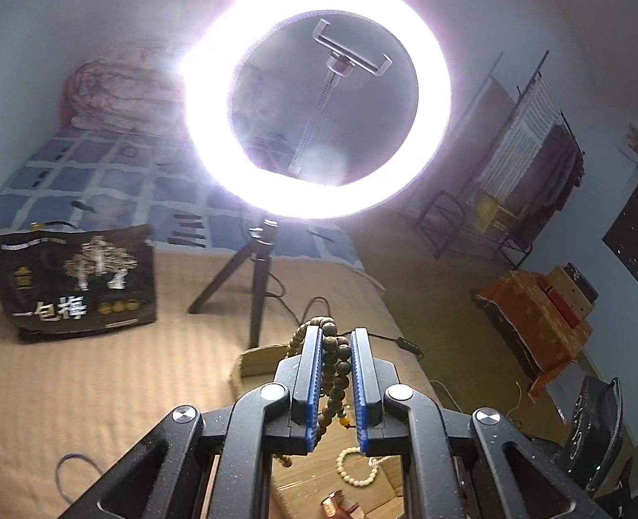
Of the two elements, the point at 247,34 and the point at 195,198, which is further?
the point at 195,198

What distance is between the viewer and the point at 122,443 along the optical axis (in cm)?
22.2

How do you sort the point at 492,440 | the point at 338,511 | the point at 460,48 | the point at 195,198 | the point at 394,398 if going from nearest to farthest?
the point at 492,440
the point at 394,398
the point at 338,511
the point at 195,198
the point at 460,48

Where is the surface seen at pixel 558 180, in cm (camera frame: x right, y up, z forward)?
(184.3, 62.7, 160.6)

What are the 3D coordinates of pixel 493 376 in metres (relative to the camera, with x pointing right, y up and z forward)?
(0.834, -0.568, 1.125)

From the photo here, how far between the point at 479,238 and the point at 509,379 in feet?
5.997

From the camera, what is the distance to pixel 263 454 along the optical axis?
0.056m

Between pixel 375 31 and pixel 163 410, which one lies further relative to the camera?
pixel 163 410

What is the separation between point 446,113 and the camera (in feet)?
0.840

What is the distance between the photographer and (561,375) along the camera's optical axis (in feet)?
4.198

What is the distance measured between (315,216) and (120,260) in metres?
0.246

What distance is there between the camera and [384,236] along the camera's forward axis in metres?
1.770

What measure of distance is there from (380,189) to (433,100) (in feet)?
0.383

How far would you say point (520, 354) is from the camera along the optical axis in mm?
1314

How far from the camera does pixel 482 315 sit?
60.31 inches

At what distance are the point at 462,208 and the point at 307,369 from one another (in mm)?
1883

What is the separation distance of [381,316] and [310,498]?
1.359ft

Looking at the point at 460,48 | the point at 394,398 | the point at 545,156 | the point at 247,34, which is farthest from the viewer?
the point at 545,156

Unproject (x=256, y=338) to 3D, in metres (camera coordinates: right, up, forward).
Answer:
(-0.091, -0.113, 0.400)

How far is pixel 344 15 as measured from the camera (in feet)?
0.596

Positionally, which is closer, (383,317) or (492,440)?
(492,440)

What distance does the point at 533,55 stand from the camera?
139.8 centimetres

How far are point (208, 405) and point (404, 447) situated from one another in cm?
32.9
